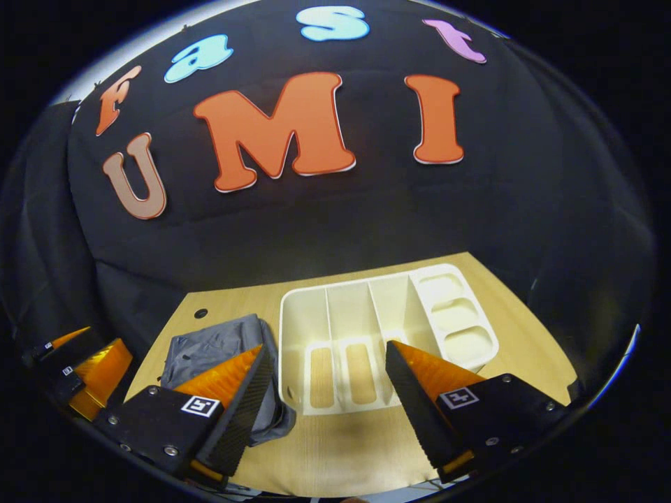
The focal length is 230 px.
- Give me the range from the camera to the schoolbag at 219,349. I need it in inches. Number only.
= 18.0
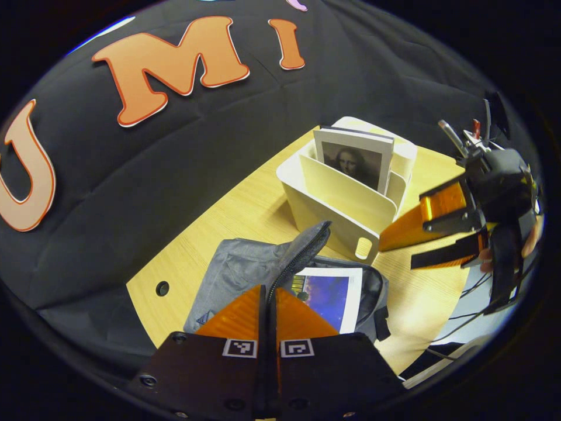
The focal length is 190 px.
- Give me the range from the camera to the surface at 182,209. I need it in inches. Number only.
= 20.3
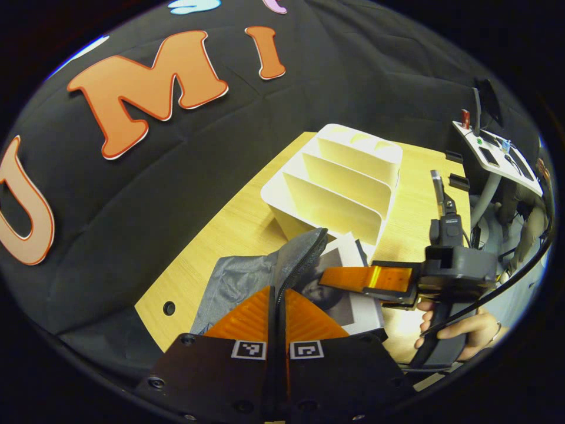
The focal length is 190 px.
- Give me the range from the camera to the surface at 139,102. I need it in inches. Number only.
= 10.1
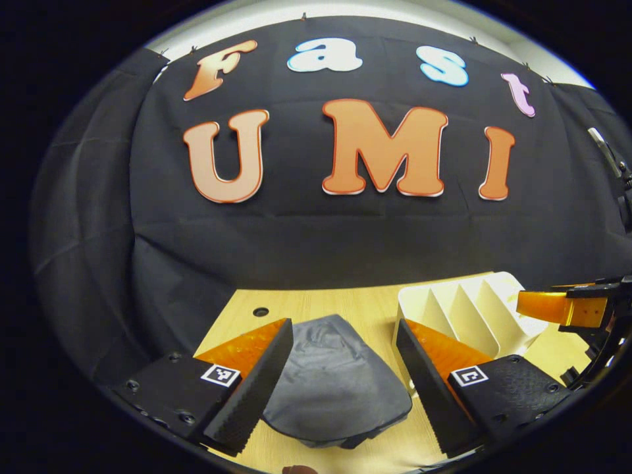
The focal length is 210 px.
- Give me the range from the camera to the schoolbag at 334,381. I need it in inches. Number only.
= 11.8
